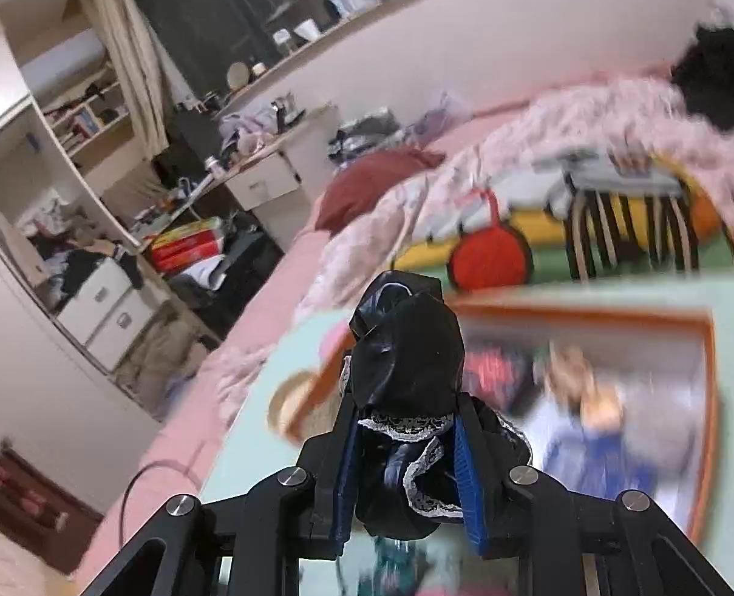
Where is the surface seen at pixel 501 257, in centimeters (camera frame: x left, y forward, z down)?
(-11.7, 31.3, -3.6)

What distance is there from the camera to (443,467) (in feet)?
0.32

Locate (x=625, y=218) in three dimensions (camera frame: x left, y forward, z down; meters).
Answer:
(-0.209, 0.248, -0.068)

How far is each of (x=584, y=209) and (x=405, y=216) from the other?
60.0 cm

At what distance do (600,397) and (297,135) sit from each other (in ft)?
4.63

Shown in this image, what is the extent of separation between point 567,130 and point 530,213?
1.787 ft

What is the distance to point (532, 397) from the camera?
21.5 centimetres

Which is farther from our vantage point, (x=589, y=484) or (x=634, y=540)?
(x=589, y=484)

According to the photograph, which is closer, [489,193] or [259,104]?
[489,193]

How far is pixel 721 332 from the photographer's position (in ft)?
0.57

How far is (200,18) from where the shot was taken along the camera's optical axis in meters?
1.46

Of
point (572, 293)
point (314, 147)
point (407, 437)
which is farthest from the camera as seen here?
point (314, 147)

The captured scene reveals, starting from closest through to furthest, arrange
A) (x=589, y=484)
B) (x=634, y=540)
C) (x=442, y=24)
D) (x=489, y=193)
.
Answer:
(x=634, y=540)
(x=589, y=484)
(x=489, y=193)
(x=442, y=24)

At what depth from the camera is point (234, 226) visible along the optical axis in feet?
5.98

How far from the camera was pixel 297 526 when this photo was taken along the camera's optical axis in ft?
0.21

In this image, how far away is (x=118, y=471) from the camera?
1369mm

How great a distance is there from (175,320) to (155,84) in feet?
4.37

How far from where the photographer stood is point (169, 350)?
176.6cm

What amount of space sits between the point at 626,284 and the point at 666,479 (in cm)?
17.0

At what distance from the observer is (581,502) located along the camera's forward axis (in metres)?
0.06

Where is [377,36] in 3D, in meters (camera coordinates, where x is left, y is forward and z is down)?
(-0.015, 1.180, -0.999)

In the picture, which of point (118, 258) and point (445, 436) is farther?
point (118, 258)
